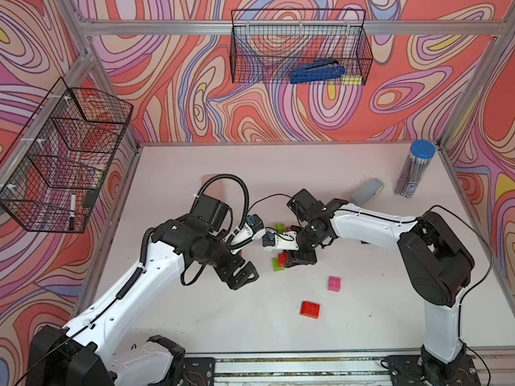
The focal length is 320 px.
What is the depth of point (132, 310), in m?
0.458
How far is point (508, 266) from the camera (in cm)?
93.6
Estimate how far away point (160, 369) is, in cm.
61.4
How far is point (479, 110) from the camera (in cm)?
105.6
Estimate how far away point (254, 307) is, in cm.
85.0
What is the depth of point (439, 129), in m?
1.224
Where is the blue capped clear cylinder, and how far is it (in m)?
(421, 152), 0.927 m
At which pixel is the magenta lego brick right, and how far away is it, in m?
(334, 283), 0.873 m
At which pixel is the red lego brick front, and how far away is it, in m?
(313, 310), 0.831 m
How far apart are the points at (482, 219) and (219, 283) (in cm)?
87.4
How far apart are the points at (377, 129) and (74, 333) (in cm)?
110.1
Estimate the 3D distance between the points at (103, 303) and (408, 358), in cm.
68.4
